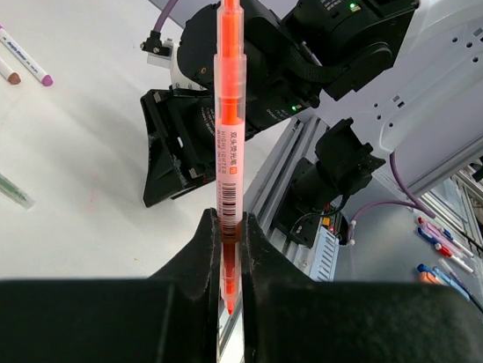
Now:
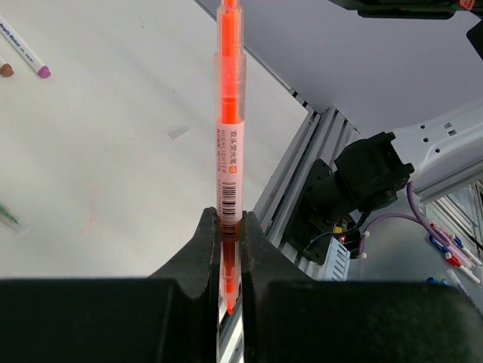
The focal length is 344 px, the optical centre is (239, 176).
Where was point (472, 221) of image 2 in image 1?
[461, 218]
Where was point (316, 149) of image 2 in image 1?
[300, 150]
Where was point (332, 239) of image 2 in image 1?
[320, 226]
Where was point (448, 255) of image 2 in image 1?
[438, 246]
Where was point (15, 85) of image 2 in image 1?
[22, 91]
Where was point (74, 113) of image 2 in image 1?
[74, 114]
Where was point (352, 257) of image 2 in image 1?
[340, 243]
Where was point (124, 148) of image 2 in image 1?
[120, 143]
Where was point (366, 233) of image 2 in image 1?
[353, 222]
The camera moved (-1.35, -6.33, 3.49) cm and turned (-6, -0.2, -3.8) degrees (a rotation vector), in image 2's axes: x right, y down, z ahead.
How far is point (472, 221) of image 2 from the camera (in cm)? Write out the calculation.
Match in image 1: (461, 218)
Lens distortion: small
With the camera's turn undone = (461, 218) rotated by (6, 0.2, 3.8) degrees = (459, 196)
Parallax in y = 196 - 221 = -25 px
Pixels from centre = 196 - 176 = 20 px
Depth = (focal length * move down - pixels from centre * move ahead) / parallax = (344 * (-6.33) - 20 * 3.49) / (-25) = (-2177.52 - 69.8) / (-25) = -2247.32 / (-25) = 89.9 cm
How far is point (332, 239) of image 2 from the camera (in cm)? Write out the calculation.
Match in image 1: (320, 226)
Lens distortion: small
With the camera's turn undone = (320, 226) rotated by (6, 0.2, 3.8) degrees = (318, 195)
Parallax in y = 195 - 239 = -44 px
Pixels from centre = 195 - 176 = 19 px
Depth = (focal length * move down - pixels from centre * move ahead) / parallax = (344 * (-6.33) - 19 * 3.49) / (-44) = (-2177.52 - 66.31) / (-44) = -2243.83 / (-44) = 51.0 cm
